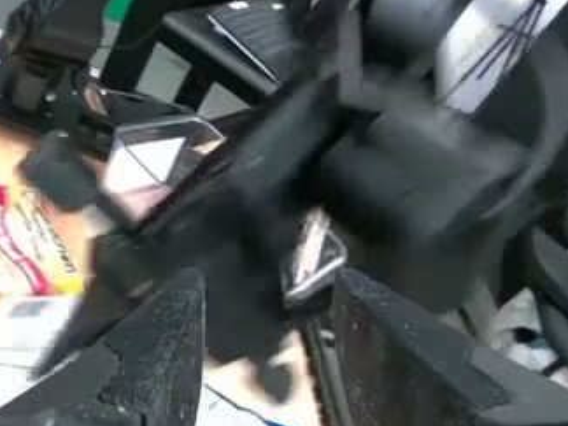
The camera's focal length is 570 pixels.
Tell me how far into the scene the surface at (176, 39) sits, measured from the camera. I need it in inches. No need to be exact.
39 in
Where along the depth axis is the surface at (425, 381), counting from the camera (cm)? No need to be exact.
7 cm
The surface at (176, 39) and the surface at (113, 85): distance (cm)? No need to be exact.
17 cm
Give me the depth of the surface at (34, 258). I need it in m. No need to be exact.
0.45 m
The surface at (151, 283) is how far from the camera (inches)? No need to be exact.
10 in
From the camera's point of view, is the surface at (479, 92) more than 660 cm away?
no
